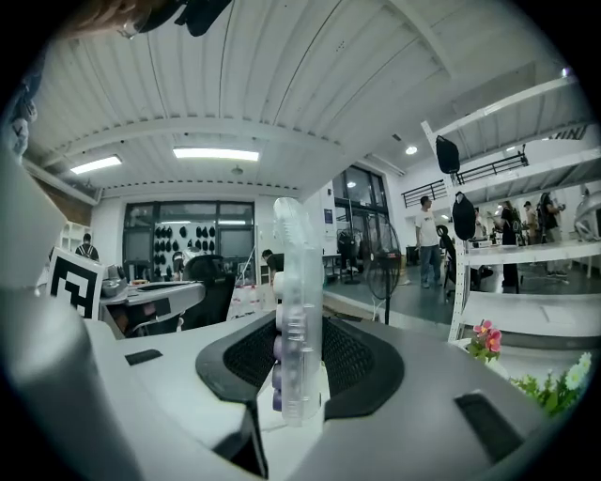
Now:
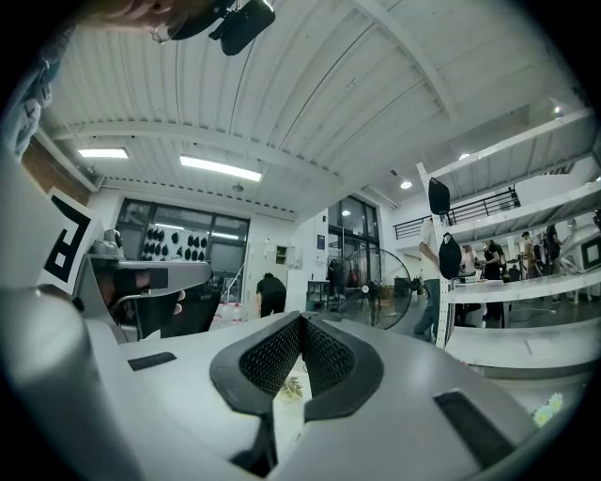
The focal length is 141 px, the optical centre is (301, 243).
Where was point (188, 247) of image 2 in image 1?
[197, 239]
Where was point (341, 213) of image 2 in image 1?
[346, 185]
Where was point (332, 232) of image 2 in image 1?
[339, 205]
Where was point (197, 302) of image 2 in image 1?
[212, 287]
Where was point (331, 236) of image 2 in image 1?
[339, 209]
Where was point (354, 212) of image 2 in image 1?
[360, 183]
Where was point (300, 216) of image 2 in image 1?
[305, 192]
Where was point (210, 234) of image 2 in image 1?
[217, 222]
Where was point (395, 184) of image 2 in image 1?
[400, 150]
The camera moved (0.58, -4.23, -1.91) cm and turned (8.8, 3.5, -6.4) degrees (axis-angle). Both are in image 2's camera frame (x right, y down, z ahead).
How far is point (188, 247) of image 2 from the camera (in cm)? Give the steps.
In image 1: (197, 239)
Lens distortion: too large to triangulate
Depth by eye ≈ 282.5 cm
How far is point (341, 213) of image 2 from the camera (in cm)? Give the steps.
In image 1: (346, 185)
Lens distortion: small
Without the rotation = (346, 185) rotated by (-8.8, -3.5, 6.4) degrees = (339, 214)
Disparity in x = 339 - 341 = -2 px, too small to triangulate
Depth by eye ≈ 544.0 cm
